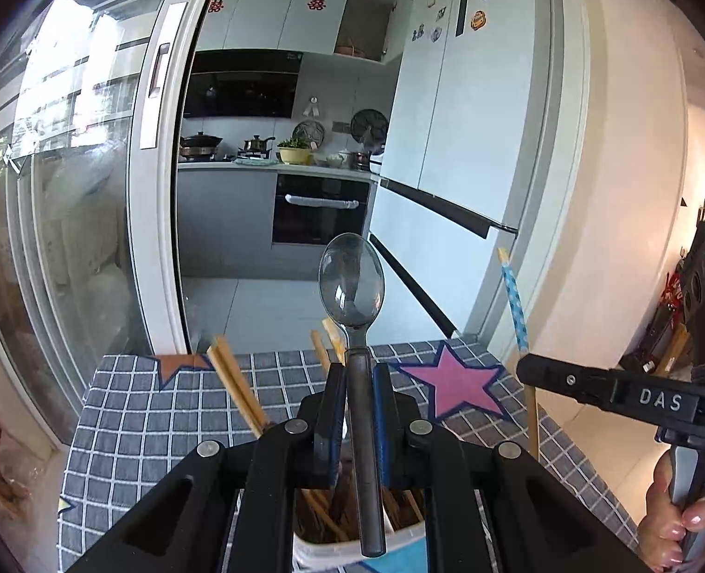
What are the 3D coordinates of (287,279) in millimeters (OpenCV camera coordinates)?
(-450, -49, 1947)

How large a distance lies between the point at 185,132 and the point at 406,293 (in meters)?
2.028

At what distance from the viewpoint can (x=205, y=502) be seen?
46 mm

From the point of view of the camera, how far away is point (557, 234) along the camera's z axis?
397 mm

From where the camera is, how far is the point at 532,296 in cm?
45.5

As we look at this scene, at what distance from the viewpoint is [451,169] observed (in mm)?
719

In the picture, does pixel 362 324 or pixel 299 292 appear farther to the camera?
pixel 299 292

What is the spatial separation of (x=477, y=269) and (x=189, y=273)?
1775mm

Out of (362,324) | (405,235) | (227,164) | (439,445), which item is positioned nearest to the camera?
(439,445)

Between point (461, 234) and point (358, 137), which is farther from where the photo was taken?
point (358, 137)

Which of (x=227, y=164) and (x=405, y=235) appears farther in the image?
(x=227, y=164)

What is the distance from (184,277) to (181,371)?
1622mm

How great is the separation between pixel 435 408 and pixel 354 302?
1.151 feet

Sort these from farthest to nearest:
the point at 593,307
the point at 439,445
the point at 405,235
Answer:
1. the point at 405,235
2. the point at 593,307
3. the point at 439,445

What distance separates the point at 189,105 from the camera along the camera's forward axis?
1.574 metres

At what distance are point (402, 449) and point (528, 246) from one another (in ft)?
1.693

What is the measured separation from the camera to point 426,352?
0.535 m

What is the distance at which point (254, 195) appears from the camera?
1621 mm

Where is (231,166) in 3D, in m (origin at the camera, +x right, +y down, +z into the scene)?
(-0.725, -0.724, 1.503)

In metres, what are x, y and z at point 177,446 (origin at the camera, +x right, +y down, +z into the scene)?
(-0.221, 0.197, 0.268)

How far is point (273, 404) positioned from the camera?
1.207ft

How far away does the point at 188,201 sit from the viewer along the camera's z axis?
151.7cm

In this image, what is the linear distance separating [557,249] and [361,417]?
0.478 metres
